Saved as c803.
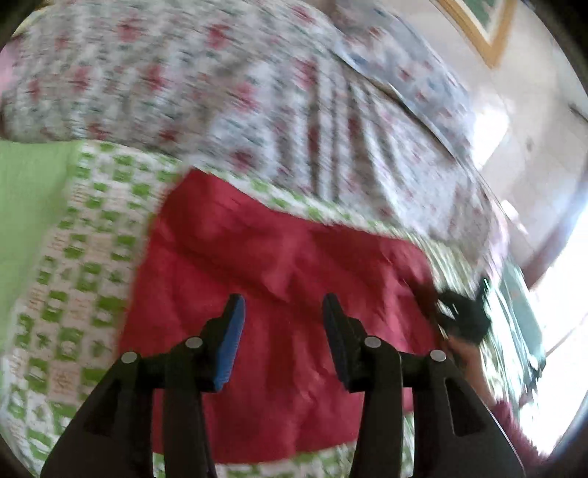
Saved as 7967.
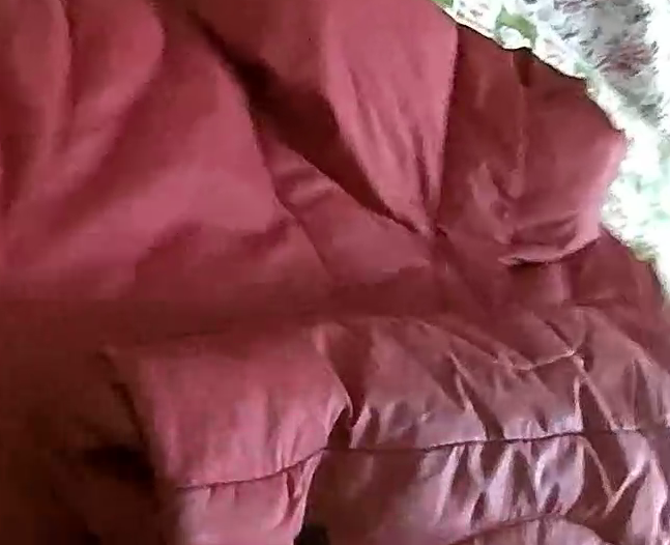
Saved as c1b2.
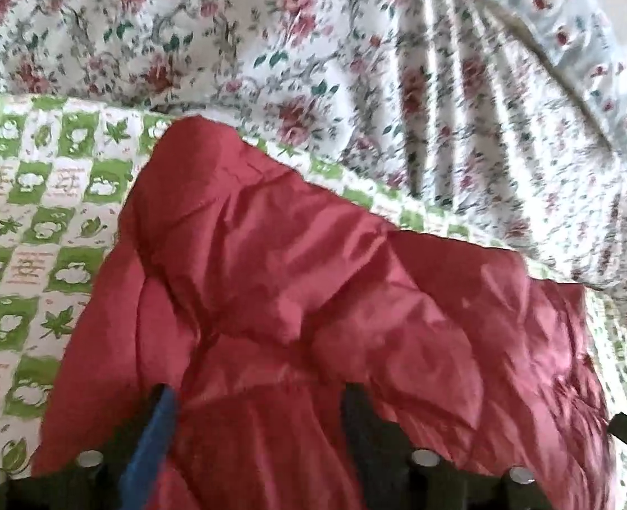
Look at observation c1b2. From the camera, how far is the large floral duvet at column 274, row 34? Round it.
25 cm
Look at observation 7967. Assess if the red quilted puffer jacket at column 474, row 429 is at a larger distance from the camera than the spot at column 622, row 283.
No
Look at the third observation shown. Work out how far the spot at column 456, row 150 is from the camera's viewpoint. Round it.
37 cm
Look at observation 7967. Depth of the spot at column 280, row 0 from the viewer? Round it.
21 cm
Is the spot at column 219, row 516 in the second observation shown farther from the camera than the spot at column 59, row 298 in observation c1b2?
No
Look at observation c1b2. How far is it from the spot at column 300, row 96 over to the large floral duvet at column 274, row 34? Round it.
7 cm
